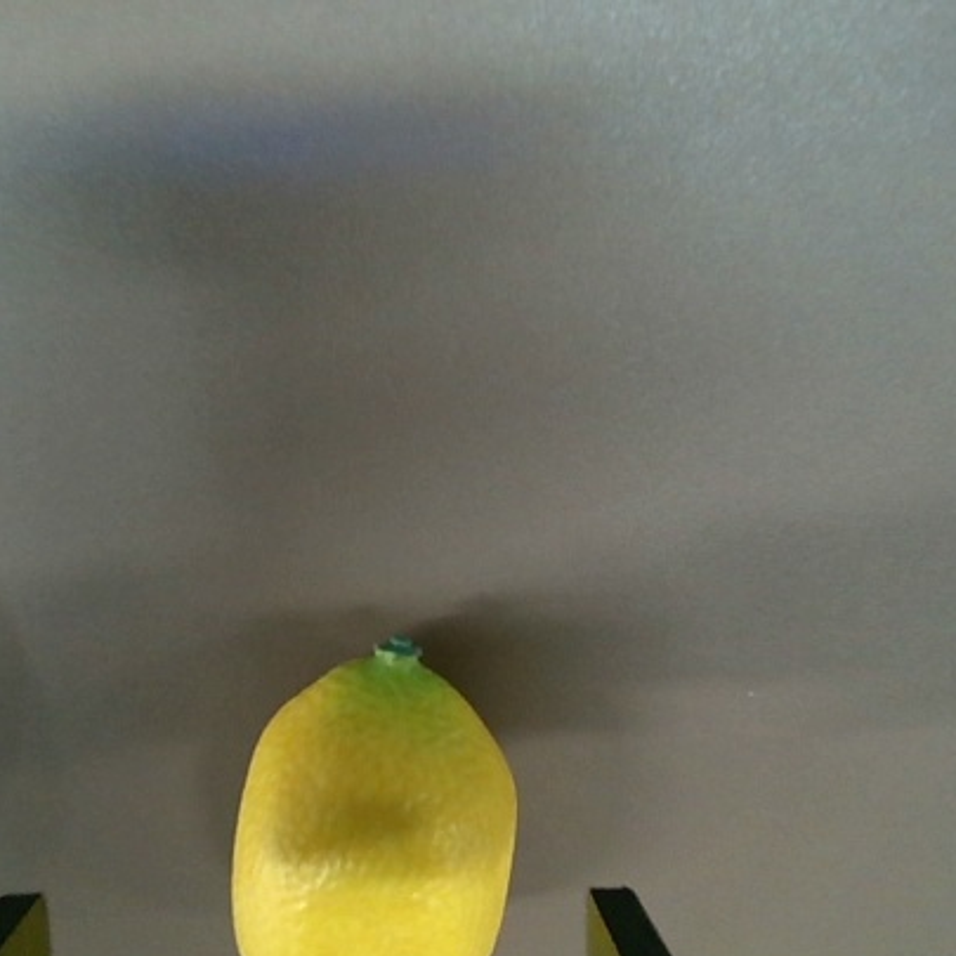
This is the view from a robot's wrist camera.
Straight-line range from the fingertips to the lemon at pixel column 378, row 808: 22 mm.
